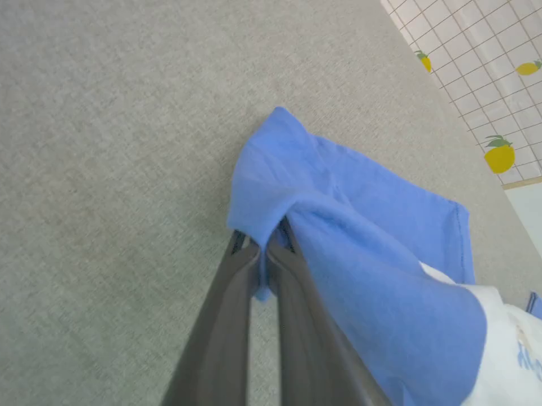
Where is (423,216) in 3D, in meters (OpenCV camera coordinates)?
(0.129, 0.011, 0.243)

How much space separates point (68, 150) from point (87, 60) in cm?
5.5

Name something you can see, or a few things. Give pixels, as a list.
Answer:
- shirt (343, 225)

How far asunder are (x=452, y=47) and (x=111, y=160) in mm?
879

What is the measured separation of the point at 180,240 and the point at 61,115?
0.292 ft

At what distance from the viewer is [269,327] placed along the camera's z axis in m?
0.156

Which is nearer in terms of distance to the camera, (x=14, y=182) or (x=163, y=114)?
(x=14, y=182)

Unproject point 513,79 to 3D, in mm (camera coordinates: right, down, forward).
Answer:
(592, -301, 676)

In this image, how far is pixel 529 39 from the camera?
612 mm

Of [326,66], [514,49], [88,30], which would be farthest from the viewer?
[514,49]

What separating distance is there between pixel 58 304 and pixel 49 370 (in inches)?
1.15

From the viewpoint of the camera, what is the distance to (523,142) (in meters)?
0.743

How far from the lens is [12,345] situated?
0.364ft

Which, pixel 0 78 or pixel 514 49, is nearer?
pixel 0 78

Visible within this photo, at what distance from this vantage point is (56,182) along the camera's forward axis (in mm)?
126

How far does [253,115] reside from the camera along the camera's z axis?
0.187m

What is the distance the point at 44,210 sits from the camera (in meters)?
0.122

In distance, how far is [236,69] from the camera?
18.9cm
